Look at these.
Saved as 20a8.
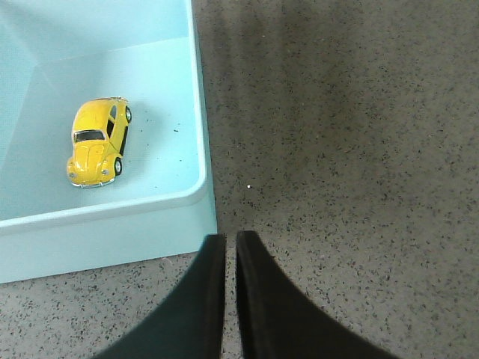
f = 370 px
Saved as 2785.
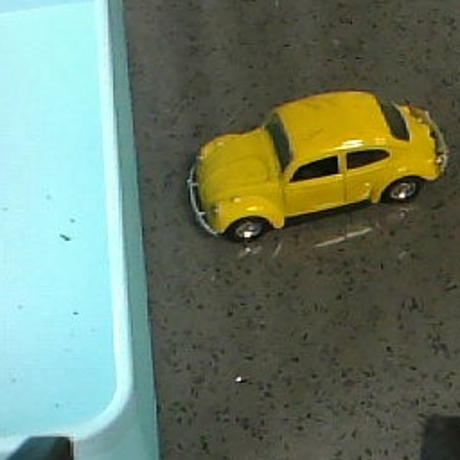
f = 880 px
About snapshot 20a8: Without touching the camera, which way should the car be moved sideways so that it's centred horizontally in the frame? right
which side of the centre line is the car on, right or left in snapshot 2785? right
